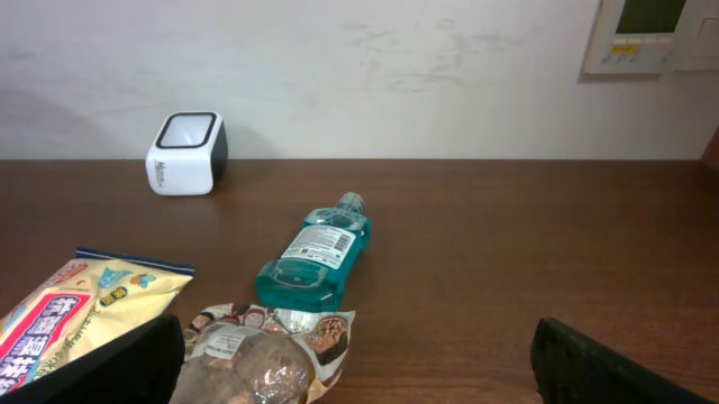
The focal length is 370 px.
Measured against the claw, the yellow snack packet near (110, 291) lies left.
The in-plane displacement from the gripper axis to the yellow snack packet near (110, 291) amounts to 20 centimetres to the left and 12 centimetres down.
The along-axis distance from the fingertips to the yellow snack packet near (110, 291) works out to 17 centimetres.
